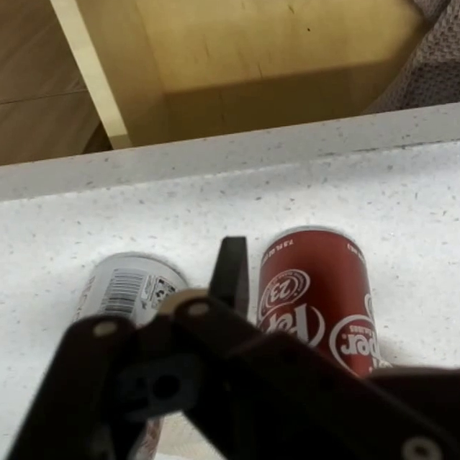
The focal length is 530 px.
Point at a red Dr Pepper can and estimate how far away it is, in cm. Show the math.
Location: (316, 299)
Edge pixels: (257, 316), (370, 294)
Apparent size = sqrt((370 - 257)**2 + (316 - 294)**2) = 115 px
Physical size ~ 5.4 cm
Distance = focal length * physical size / apparent size = 530 * 5.4 / 115 = 24.9 cm
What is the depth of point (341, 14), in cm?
35.4
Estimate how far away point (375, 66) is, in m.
0.375
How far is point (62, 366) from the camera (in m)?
0.097
